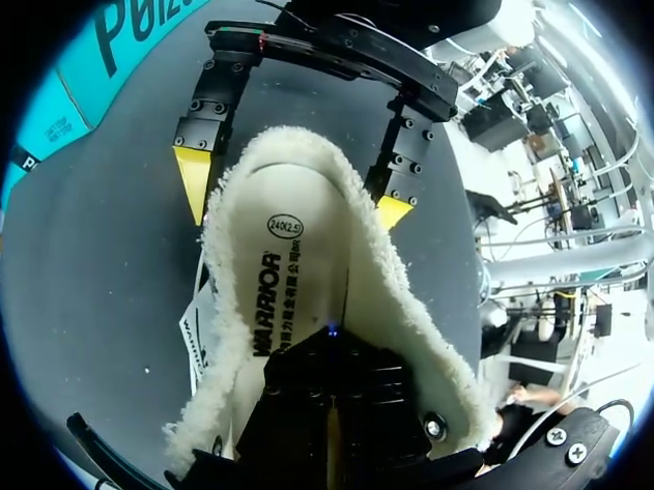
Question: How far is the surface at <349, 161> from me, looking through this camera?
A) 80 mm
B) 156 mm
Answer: B

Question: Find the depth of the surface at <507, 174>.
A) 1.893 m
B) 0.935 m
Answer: A

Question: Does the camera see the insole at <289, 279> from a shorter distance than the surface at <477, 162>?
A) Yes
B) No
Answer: A

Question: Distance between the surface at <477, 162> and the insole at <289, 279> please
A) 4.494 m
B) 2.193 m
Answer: B

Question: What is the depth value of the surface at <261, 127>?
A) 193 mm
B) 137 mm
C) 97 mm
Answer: B

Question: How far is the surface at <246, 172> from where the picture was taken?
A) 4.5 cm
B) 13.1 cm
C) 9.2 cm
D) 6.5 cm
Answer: C

